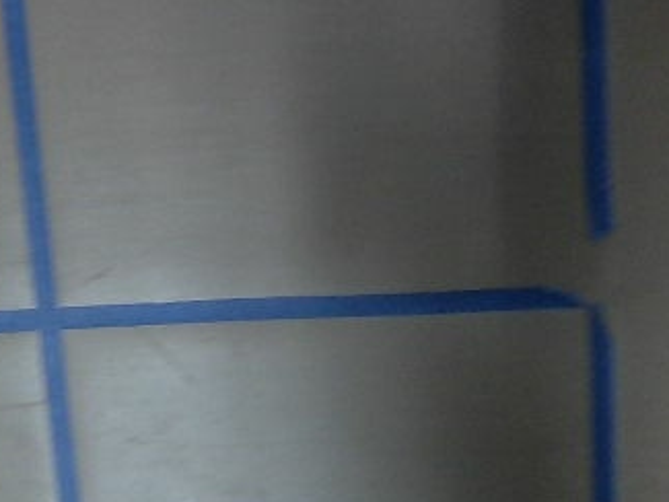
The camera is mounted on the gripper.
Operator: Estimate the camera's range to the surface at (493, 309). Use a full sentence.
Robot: Looking through the camera, the surface at (493, 309) is about 0.419 metres away.
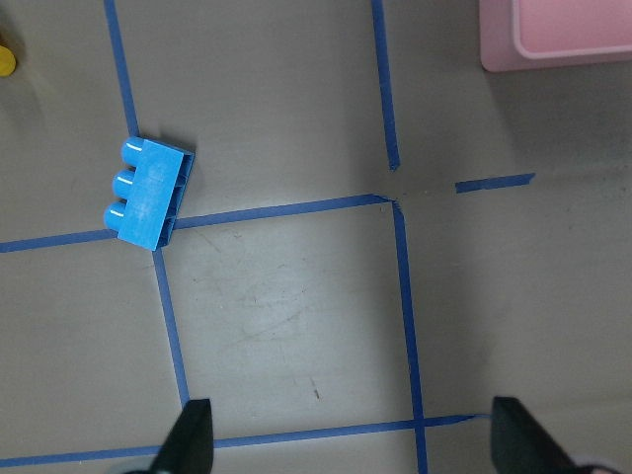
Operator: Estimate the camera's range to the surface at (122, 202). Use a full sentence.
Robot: Looking through the camera, the surface at (122, 202) is about 0.431 metres away.
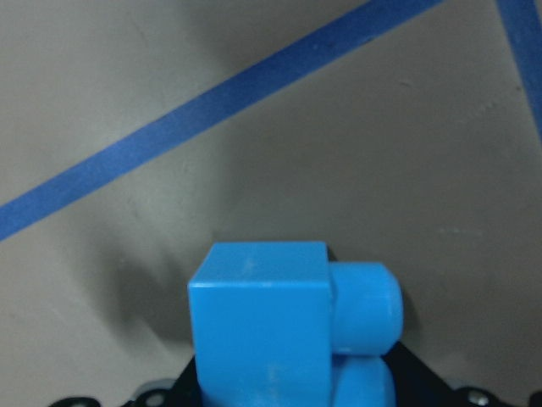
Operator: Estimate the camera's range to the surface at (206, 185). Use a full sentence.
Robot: Looking through the camera, the surface at (206, 185) is about 0.125 metres away.
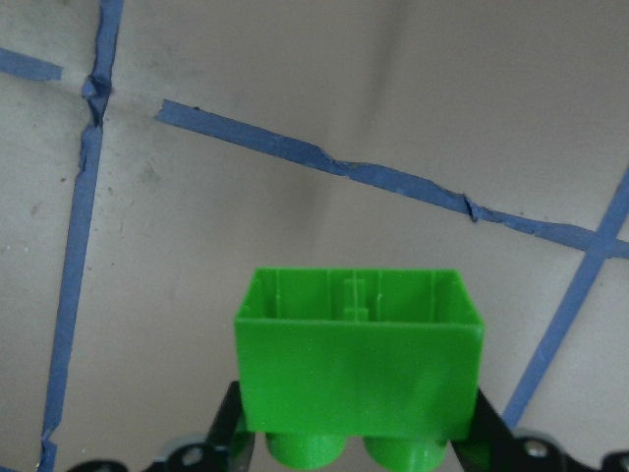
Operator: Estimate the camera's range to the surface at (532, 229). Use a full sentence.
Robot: Looking through the camera, the surface at (532, 229) is about 0.211 metres away.
